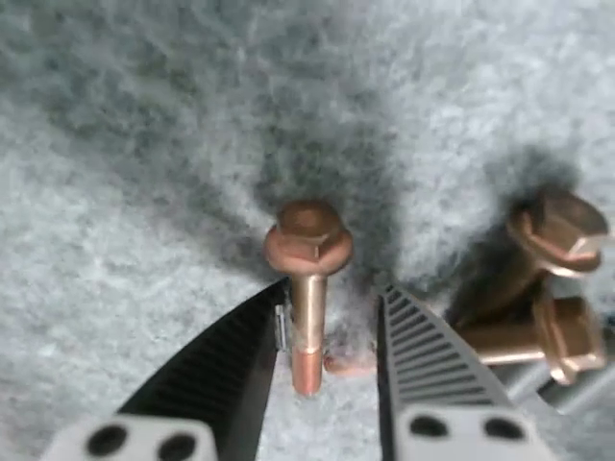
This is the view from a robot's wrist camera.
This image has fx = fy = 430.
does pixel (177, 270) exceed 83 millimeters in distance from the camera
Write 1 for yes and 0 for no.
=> 1
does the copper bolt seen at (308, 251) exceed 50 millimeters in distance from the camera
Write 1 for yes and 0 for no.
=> 1
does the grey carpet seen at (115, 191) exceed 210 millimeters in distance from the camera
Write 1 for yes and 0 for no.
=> 0
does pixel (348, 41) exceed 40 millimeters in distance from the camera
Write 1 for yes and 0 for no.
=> 1
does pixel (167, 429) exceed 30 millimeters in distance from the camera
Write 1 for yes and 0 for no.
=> 1
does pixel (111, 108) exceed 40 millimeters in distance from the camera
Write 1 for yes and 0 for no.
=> 1
